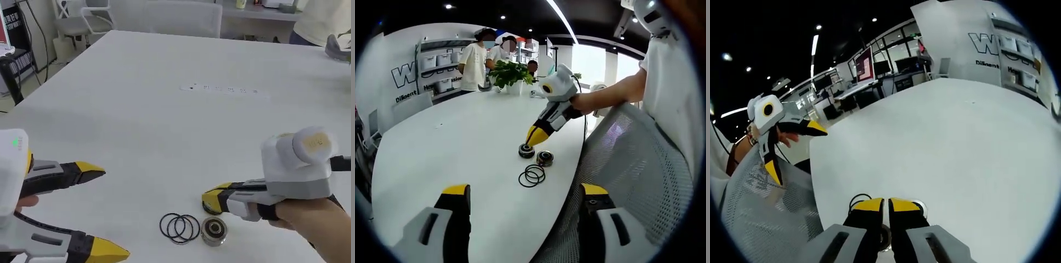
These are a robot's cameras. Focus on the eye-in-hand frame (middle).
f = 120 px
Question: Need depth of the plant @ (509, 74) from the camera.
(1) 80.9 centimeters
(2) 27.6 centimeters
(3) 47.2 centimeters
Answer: (1) 80.9 centimeters

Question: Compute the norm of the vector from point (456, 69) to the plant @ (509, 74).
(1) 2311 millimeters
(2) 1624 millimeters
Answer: (1) 2311 millimeters

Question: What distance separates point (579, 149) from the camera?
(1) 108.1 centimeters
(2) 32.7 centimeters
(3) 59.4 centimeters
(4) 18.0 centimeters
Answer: (2) 32.7 centimeters

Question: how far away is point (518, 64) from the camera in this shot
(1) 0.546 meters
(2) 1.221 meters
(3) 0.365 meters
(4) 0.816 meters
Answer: (4) 0.816 meters

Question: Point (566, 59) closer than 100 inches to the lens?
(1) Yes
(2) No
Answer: (2) No

